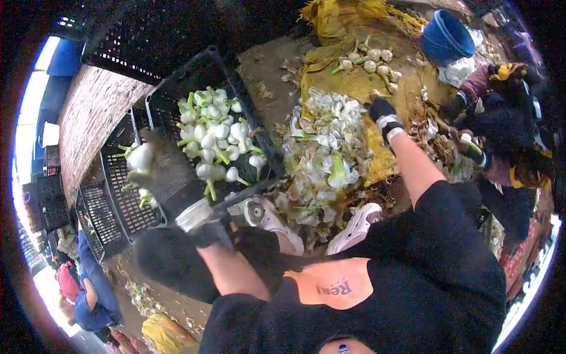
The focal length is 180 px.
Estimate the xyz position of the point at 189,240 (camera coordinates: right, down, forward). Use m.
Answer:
(-0.158, 0.109, 0.253)

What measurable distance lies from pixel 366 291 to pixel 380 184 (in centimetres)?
53.3

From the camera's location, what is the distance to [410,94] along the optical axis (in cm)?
57.9

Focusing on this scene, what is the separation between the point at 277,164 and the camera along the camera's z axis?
608 millimetres

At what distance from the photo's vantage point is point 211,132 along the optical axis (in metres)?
0.515

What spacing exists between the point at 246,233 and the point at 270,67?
597 millimetres

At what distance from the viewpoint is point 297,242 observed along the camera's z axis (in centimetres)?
59.4

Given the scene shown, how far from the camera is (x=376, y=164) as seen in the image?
0.620m

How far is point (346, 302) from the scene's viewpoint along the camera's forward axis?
0.193 meters

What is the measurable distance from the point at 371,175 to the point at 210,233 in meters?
0.574

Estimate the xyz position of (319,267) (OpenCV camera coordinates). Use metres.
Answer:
(0.057, 0.159, 0.272)

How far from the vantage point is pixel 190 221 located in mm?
249

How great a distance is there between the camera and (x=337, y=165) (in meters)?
0.531

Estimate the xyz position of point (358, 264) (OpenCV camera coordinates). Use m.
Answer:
(0.114, 0.141, 0.241)

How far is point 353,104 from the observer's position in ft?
1.907
